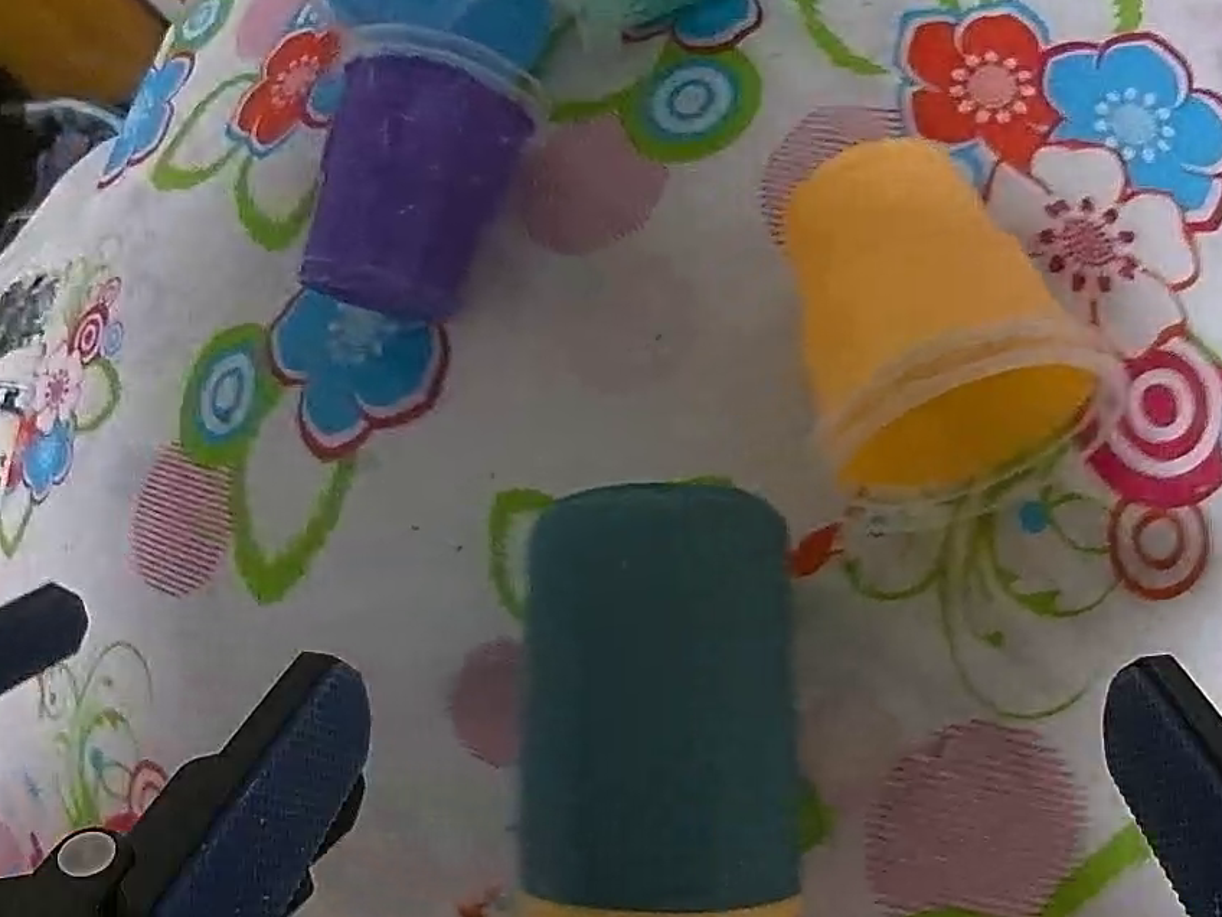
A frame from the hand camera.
[request] The arm nudges the purple cup near <434, 123> directly toward the orange cup near <946, 364>. In which image direction does the purple cup near <434, 123> move, left or right?
[reply] right
[request] If a robot misplaced the purple cup near <434, 123> onto the orange cup near <946, 364>'s location, which direction in the image fixes it, right or left?
[reply] left
